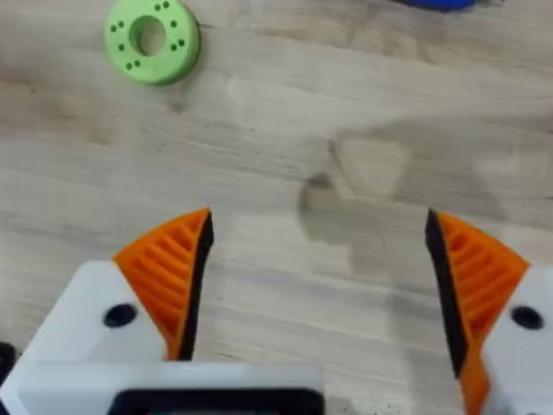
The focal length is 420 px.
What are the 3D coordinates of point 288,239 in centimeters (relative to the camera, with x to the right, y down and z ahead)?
(1.3, 3.3, 44.1)

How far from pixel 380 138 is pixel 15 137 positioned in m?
0.39

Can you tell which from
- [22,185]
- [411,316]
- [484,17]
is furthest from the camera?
[22,185]

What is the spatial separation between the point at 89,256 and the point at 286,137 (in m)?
0.25

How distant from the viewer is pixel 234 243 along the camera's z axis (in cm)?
45.2

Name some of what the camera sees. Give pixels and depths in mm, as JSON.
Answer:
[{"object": "disc", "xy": [152, 37], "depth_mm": 431}]

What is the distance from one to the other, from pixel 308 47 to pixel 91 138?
24.6cm

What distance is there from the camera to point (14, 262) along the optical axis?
1.645ft

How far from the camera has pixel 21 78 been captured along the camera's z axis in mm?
468

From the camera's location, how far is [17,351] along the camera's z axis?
0.52m

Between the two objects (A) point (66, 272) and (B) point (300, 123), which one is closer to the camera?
(B) point (300, 123)

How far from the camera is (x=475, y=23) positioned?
0.38 metres

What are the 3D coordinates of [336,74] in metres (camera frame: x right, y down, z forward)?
(0.060, -0.131, 0.409)

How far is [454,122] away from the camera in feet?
1.29

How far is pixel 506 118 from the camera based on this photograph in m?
0.39

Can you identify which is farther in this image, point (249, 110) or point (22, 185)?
point (22, 185)

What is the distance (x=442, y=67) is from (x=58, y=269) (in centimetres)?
46.0

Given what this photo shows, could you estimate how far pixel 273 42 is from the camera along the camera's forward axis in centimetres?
41.6
